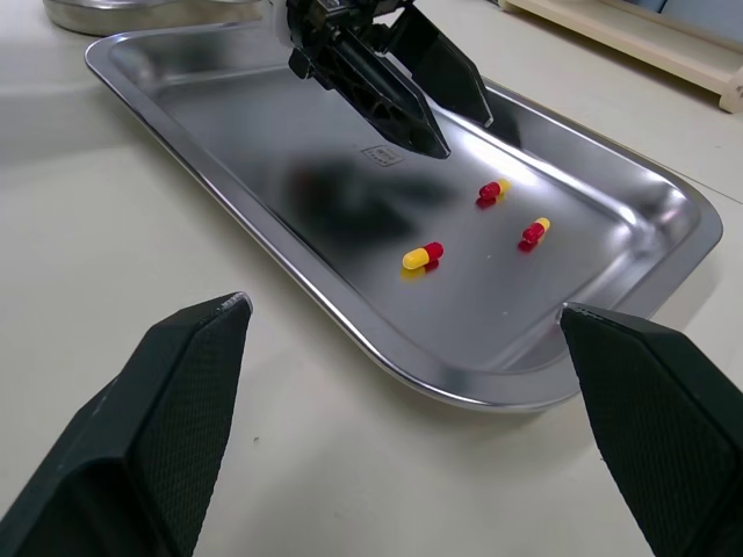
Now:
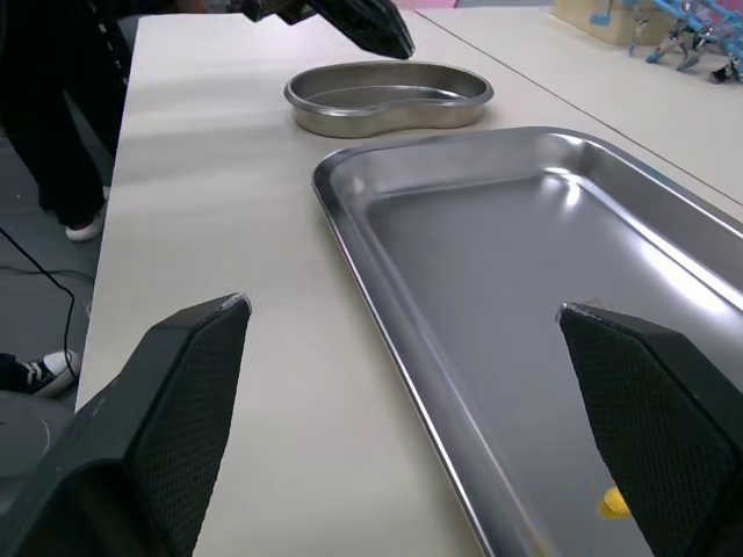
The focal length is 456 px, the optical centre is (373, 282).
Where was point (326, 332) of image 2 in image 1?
[137, 196]
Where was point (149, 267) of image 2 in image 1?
out of view
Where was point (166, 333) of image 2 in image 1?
on the gripper
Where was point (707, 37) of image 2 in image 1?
out of view
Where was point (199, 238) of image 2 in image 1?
out of view
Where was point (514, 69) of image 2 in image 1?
out of view
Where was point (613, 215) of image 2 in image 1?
hidden
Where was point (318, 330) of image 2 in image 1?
[128, 196]
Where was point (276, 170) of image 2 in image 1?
[41, 68]
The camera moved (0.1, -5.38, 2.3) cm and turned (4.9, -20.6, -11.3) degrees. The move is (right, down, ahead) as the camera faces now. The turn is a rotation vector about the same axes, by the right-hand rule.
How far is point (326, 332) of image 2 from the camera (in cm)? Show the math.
Same point in image 1: (137, 196)
Lens distortion: small
With the camera's turn undone = (137, 196) rotated by (-4.9, 20.6, 11.3) degrees = (335, 218)
Parallax in y = 218 - 332 = -114 px
Pixels from centre = 218 - 282 = -64 px
Depth = (focal length × move down - pixels from centre × move ahead) / parallax = (456 × (-5.38) - (-64) × 2.3) / (-114) = (-2453.28 - (-147.2)) / (-114) = -2306.08 / (-114) = 20.2 cm
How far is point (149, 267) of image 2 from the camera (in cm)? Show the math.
Same point in image 1: out of view, so can't triangulate
Depth by eye ≈ 23.2 cm
